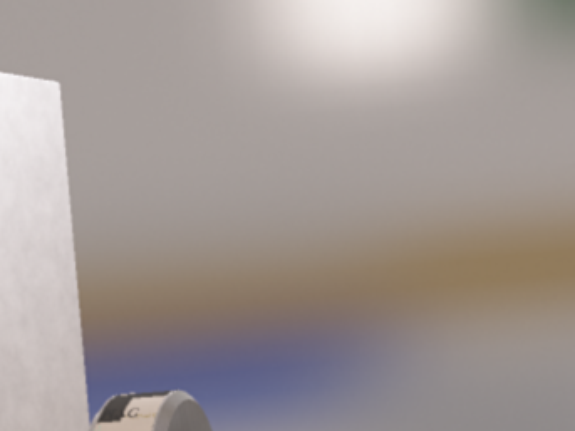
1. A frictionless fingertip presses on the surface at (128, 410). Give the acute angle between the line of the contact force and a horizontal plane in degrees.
64
